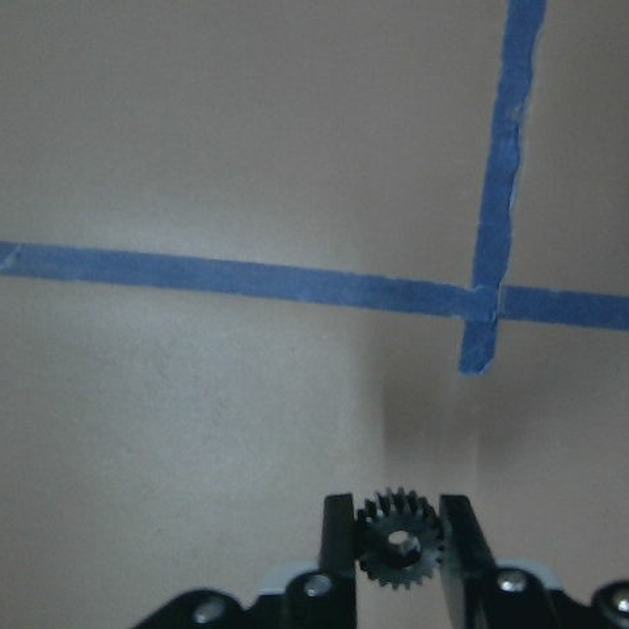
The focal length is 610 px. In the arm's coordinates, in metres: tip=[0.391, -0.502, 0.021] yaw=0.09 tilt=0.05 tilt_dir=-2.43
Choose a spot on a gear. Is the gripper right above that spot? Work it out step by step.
Gear: at (399, 527)
Spot straight below the gripper: (396, 533)
Error right in the image ≈ 0.001 m
Error up in the image ≈ 0.008 m
Image right, in the arm's axes = (cos(yaw), sin(yaw)) = (cos(0.09), sin(0.09)) = (0.996, 0.090)
Image up, in the arm's axes = (-sin(yaw), cos(yaw)) = (-0.090, 0.996)
Move = error right × image right + error up × image up = 0.001 × (0.996, 0.090) + 0.008 × (-0.090, 0.996) = (0.000, 0.008) m
Target = tip + move = (0.391, -0.502) + (0.000, 0.008) = (0.391, -0.494) m
Distance to move = √(0.000² + 0.008²) = 0.008 m
Lined up (within 0.02 m)? 0.008 < 0.02, so yes
